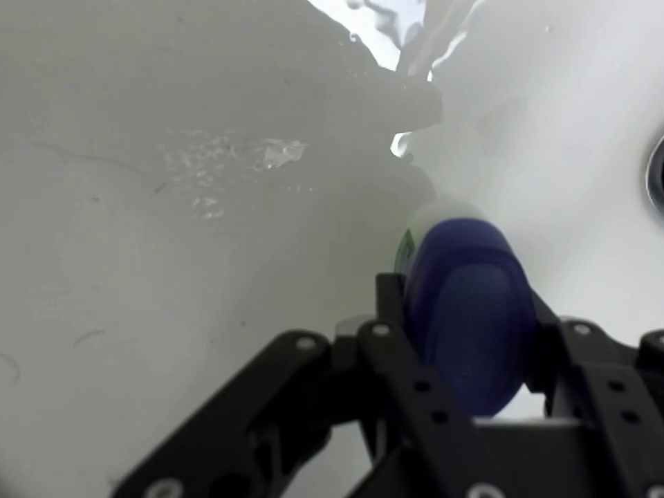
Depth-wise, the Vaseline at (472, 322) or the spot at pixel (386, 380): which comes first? The spot at pixel (386, 380).
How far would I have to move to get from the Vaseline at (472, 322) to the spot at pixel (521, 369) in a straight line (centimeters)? 1.9 centimeters.
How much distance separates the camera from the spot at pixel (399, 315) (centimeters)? 13.9 centimeters.
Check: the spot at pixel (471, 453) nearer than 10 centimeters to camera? Yep.
